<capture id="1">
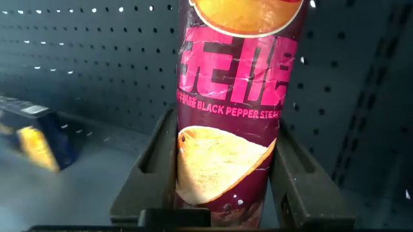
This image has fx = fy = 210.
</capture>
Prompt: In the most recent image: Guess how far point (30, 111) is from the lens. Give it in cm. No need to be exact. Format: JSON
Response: {"result_cm": 31}

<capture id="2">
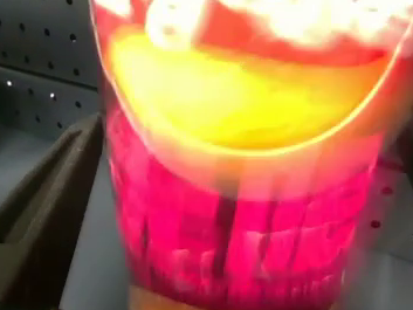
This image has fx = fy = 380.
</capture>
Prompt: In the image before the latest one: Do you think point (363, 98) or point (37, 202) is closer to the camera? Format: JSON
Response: {"result": "point (363, 98)"}

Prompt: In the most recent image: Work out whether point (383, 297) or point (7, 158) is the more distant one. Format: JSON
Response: {"result": "point (7, 158)"}

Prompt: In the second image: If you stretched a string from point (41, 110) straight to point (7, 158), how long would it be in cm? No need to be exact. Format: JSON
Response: {"result_cm": 4}

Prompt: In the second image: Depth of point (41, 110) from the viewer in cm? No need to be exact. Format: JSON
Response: {"result_cm": 31}

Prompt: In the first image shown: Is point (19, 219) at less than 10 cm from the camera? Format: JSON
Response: {"result": false}

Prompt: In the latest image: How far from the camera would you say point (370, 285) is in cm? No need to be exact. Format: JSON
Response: {"result_cm": 21}

